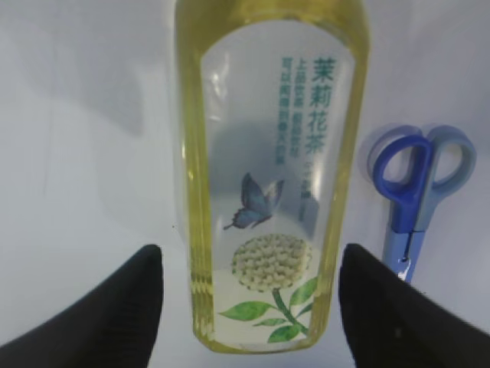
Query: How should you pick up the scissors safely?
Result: Grip them by the handles, keeping the blades closed.
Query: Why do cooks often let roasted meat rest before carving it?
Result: Resting helps the meat hold on to its juices when it is cut.
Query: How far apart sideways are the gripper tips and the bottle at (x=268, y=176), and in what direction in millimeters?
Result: Right by 5mm
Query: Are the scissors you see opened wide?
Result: No, they're closed.
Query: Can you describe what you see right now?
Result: I see a clear bottle of pale yellow drink with a flower and butterfly on its label, next to a pair of blue-handled scissors on a pale surface, with dark gripper fingers at the lower edges.
